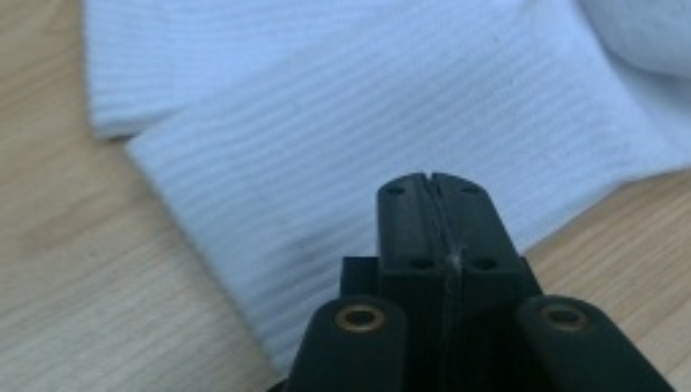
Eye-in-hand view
> From this vantage point, how far off is point (12, 106) in metres? Just the number.
0.152
> Report the point-to-point distance between the ribbed cuffs located at (341, 136) and point (201, 66). [metres] Just the number.
0.045
> Distance of point (538, 120) relative to point (576, 236) in metres? Just the number.
0.031
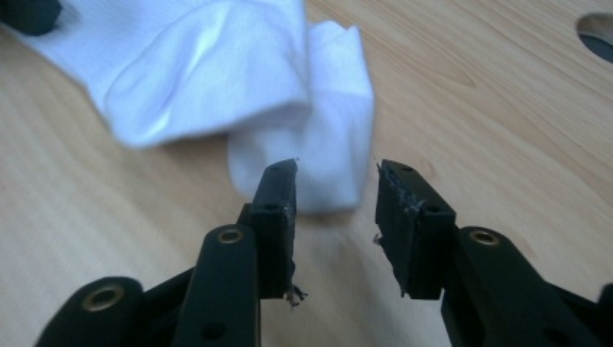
> From this vantage point, how far off is point (393, 211) in metres? Just the number.
0.087
> Report the point-to-point distance between the socks located at (217, 71) and point (48, 188). [metres] Just the number.
0.089
> Distance of point (161, 281) relative to point (367, 133) in metres? Just the number.
0.110
